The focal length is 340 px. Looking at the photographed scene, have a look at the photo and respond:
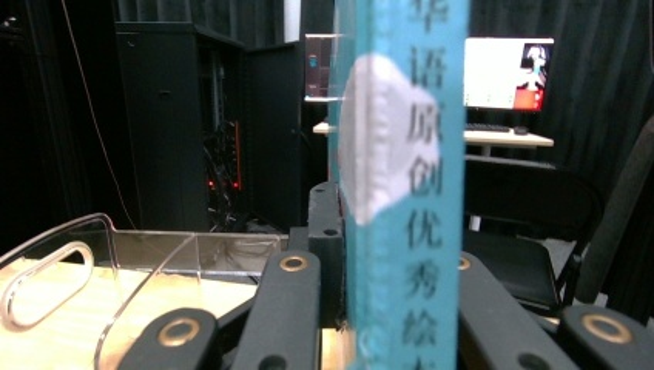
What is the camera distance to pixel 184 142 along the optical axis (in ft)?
5.08

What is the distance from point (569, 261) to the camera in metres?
0.86

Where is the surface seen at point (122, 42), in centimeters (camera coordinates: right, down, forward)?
(-86.5, -60.5, 141.2)

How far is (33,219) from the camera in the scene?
126.3 cm

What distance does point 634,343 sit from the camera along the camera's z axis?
53mm

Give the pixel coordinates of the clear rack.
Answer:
(116, 262)

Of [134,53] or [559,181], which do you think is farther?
[134,53]

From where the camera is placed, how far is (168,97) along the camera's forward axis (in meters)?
1.49

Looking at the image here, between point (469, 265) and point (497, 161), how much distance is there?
2.576 feet

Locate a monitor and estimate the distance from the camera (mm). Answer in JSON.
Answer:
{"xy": [511, 73], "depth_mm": 1713}

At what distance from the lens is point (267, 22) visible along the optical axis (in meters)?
2.09

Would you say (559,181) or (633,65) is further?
(633,65)

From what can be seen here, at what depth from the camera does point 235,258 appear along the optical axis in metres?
0.29

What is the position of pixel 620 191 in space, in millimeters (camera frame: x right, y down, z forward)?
(941, 23, 1064)

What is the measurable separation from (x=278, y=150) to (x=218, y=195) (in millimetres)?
422

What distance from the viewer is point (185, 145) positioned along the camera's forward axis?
61.23 inches

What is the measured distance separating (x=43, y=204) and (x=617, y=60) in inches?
110.12

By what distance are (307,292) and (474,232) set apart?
1291 mm
